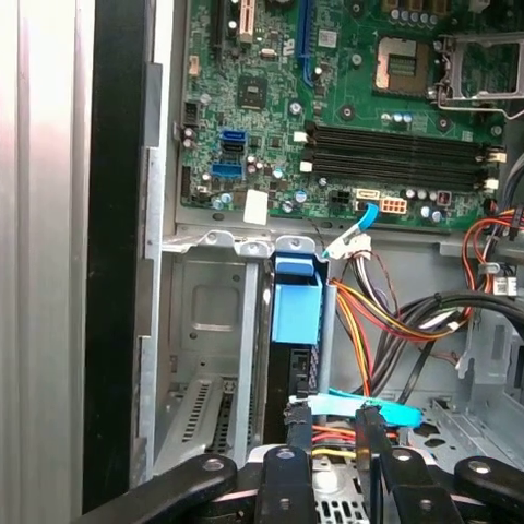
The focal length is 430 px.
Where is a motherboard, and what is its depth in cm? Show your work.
Pixel: (316, 111)
Endpoints: (184, 108), (504, 115)
Size in the image = sqrt((504 - 184)**2 + (115 - 108)**2) = 320 px
True size ~ 24.9 cm
Distance from the camera = focal length * true size / size in the image = 430 * 24.9 / 320 = 33.5 cm
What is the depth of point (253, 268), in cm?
19.7
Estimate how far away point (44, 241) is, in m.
0.34
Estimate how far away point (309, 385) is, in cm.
20.9
